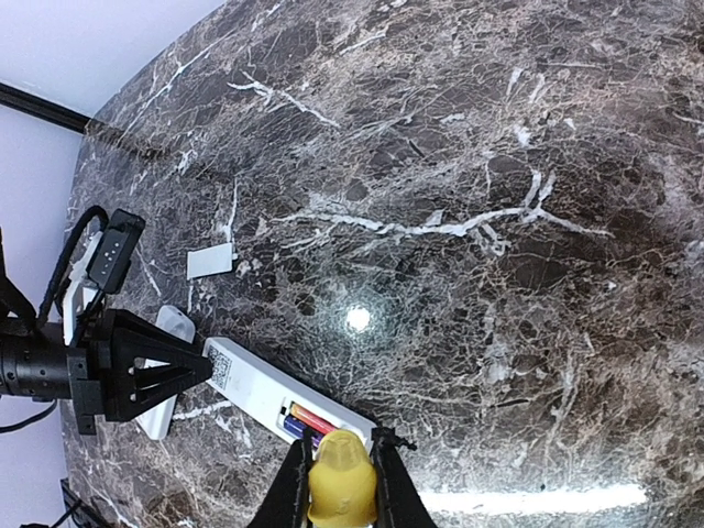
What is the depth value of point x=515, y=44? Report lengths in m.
Roughly 0.204 m.
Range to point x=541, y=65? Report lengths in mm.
Roughly 194 mm.
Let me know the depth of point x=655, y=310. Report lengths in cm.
Roughly 14.7 cm.
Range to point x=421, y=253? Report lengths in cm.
Roughly 22.0 cm.
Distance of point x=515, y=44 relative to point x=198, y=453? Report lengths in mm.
Roughly 411 mm.
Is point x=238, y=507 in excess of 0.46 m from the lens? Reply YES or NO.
NO.
